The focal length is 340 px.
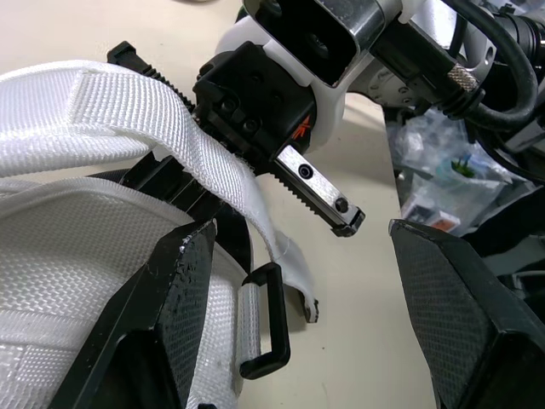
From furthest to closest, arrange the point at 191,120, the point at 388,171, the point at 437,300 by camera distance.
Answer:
the point at 388,171 > the point at 191,120 > the point at 437,300

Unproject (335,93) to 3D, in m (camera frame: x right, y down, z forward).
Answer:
(0.025, -0.044, 0.133)

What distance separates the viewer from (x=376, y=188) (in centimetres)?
23.6

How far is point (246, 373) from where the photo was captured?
0.10 m

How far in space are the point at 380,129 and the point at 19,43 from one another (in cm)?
25.1

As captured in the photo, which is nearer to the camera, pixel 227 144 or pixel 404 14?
pixel 404 14

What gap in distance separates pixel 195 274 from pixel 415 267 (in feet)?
0.18

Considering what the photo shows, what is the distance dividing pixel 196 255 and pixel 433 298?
0.189ft

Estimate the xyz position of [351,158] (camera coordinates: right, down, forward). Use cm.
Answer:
(5.6, -3.3, 24.4)

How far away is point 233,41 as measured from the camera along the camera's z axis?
5.62 inches

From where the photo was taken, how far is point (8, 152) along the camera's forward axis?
0.228 feet

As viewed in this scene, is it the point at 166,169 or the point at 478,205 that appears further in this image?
the point at 478,205

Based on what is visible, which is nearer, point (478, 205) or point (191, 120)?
point (191, 120)

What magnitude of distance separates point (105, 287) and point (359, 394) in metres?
0.12

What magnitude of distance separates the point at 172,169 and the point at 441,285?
0.09 m

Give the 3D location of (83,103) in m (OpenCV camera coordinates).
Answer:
(-0.047, -0.025, 0.082)

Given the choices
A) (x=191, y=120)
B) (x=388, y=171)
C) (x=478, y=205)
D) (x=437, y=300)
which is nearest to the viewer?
(x=437, y=300)

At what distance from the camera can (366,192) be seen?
0.23 m

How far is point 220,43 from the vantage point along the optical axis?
0.491ft

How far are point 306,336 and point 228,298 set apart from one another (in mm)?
56

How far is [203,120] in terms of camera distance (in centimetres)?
12.3

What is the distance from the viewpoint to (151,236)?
10.0 cm

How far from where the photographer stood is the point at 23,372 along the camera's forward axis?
2.74 inches
